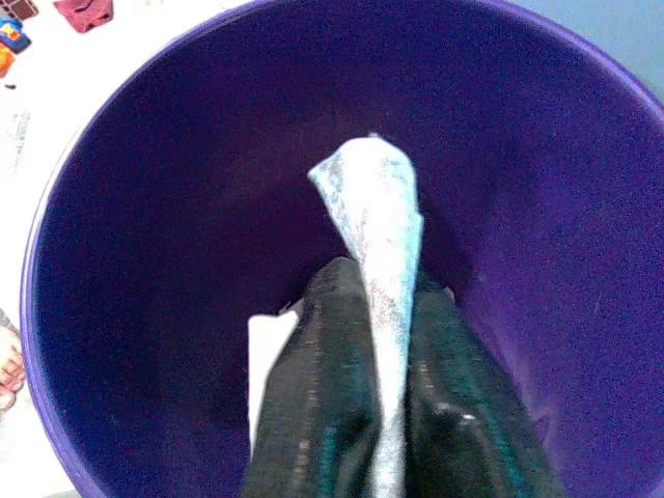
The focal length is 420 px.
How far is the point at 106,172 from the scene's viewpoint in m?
0.207

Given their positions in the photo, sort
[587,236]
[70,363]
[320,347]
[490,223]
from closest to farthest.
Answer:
[320,347]
[70,363]
[587,236]
[490,223]

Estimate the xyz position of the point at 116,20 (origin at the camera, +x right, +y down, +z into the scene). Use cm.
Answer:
(-59.0, -61.8, 119.7)

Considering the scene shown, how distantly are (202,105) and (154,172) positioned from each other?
45 mm

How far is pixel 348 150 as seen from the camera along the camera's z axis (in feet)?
0.305

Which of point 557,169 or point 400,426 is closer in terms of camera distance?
point 400,426

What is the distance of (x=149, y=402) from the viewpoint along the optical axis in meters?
0.208

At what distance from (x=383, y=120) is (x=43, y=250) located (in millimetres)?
184

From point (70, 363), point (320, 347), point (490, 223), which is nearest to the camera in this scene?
point (320, 347)

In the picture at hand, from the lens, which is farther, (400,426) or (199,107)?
(199,107)

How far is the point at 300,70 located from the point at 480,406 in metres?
0.229

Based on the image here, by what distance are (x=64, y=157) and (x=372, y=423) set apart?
0.189m

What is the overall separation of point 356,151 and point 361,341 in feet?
0.138

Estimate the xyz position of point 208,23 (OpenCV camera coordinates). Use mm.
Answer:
(-59, -107, 209)

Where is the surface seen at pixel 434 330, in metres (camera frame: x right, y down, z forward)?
(0.016, 0.014, 0.064)

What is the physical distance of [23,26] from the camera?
48.61 inches

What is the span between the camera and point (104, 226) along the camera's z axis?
0.211m

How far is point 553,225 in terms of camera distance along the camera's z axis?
235mm

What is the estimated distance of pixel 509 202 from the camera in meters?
0.259

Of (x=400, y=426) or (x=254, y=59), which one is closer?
(x=400, y=426)

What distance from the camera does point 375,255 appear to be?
0.071 meters

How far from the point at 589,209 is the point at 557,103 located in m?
0.054

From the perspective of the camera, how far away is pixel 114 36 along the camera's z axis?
45.94 inches
